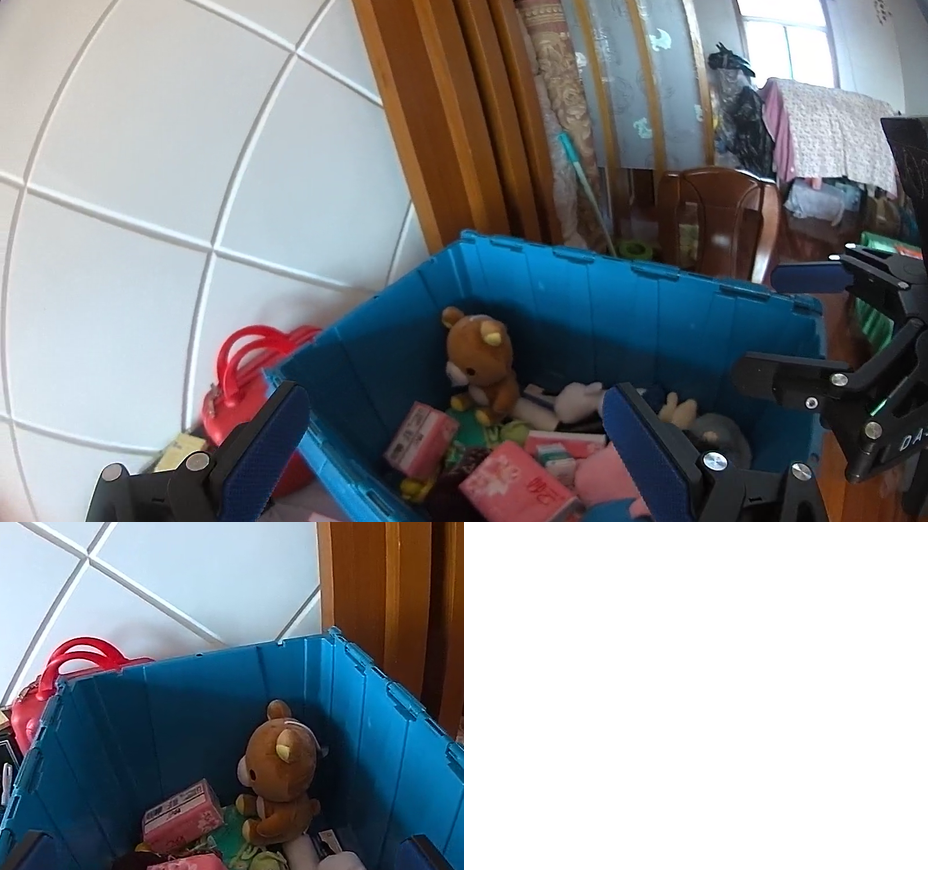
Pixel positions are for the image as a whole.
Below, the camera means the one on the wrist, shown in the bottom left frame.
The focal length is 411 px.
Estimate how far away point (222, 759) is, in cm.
64.4
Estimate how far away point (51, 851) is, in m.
0.11
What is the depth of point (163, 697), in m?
0.59
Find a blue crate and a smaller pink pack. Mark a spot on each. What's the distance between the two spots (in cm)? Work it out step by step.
Blue crate: pixel (196, 693), depth ≈ 59.2 cm
Smaller pink pack: pixel (181, 816), depth ≈ 58.2 cm
Gap across the image ≈ 17.9 cm
Depth gap = 59.2 - 58.2 = 1.0 cm
Total distance = √(gap across the image² + depth gap²) = √(17.9² + 1.0²) = 17.9 cm
